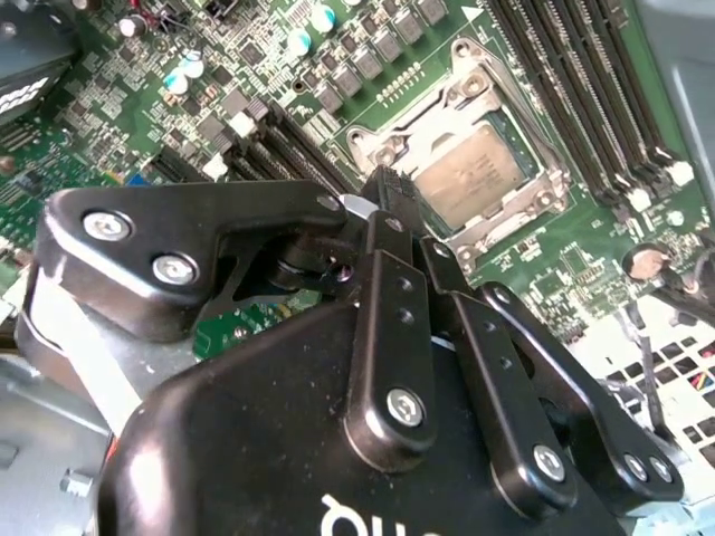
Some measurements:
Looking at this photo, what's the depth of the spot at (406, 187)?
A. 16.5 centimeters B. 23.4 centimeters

A

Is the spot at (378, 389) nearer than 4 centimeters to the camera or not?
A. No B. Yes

A

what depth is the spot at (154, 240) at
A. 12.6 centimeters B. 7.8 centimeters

B

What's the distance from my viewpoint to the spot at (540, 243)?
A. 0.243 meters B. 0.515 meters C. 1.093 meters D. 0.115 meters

A

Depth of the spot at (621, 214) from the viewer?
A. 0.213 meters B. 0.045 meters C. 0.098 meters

A

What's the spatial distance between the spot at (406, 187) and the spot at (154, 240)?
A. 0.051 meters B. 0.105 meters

B

